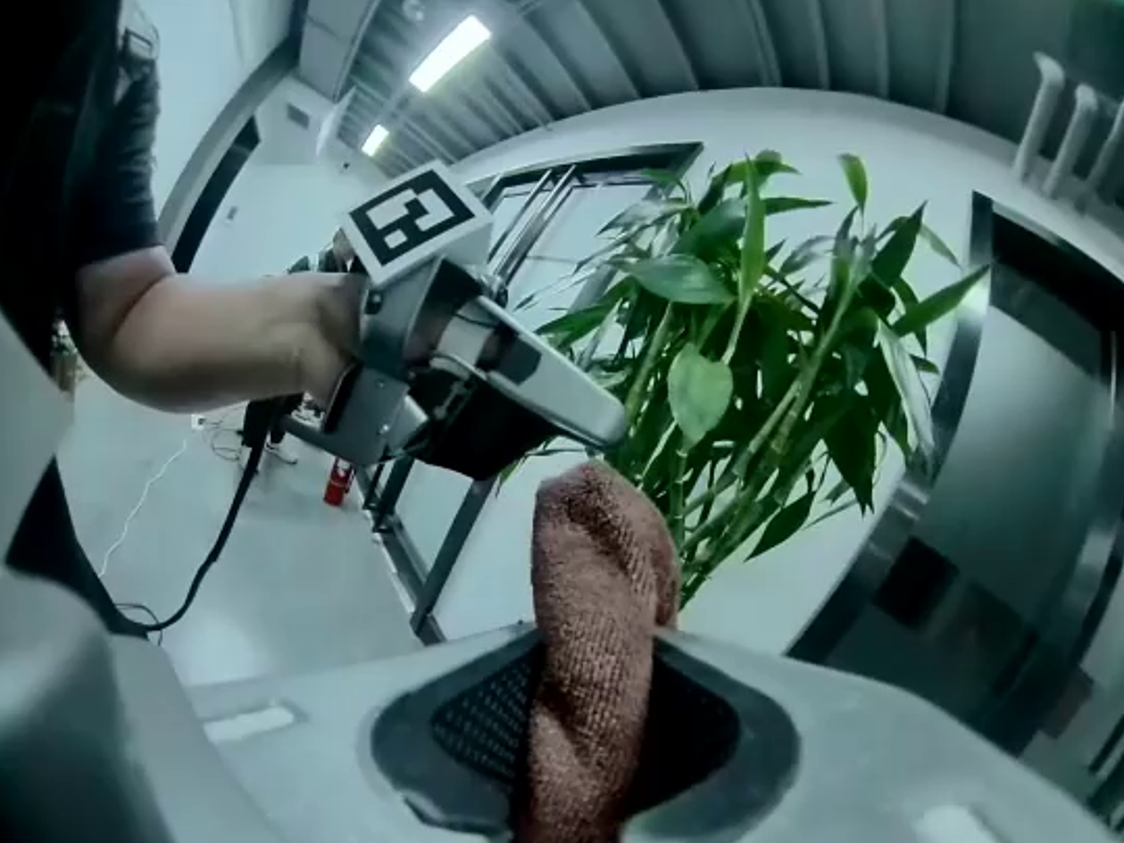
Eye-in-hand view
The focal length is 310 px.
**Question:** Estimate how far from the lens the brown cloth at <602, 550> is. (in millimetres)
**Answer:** About 91 mm

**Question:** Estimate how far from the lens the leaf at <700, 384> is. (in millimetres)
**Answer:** About 267 mm

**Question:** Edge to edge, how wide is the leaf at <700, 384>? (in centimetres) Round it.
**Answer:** About 6 cm

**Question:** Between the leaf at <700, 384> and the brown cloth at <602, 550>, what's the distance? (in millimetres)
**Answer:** About 221 mm

